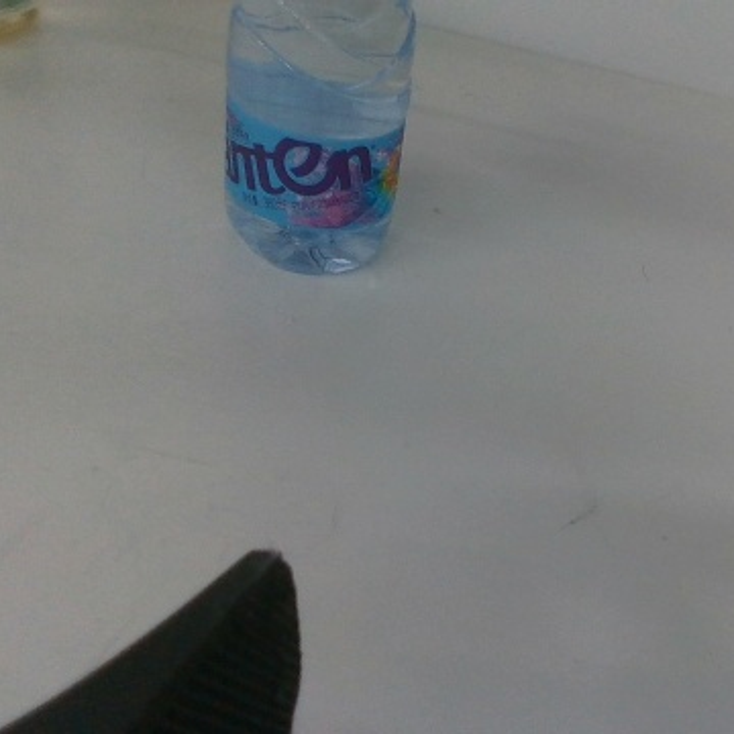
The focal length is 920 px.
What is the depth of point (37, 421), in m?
0.285
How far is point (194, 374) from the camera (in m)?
0.315
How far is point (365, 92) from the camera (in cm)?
33.0
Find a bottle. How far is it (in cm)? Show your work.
Position in the image: (323, 51)
Edge pixels: (227, 136), (402, 136)
Span in the image = 402 - 227 = 175 px
Real span ~ 6.4 cm
Distance from the camera = focal length * real span / span in the image = 920 * 6.4 / 175 = 33.6 cm
